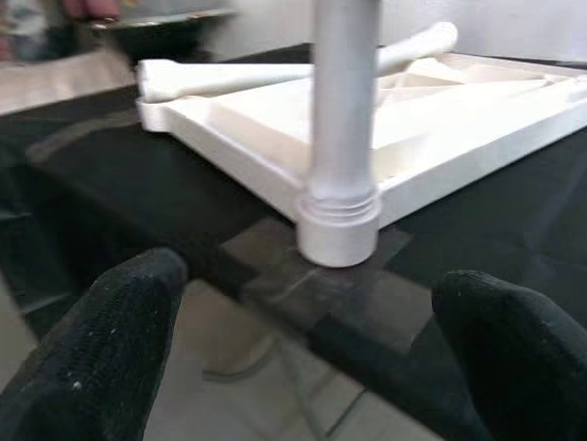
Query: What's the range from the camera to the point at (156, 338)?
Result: 7.9 cm
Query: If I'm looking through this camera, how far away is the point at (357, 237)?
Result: 27.2 cm
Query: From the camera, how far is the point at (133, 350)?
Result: 6.9 cm
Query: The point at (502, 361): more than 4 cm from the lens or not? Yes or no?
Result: Yes
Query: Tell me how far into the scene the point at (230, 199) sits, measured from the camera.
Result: 36.9 cm
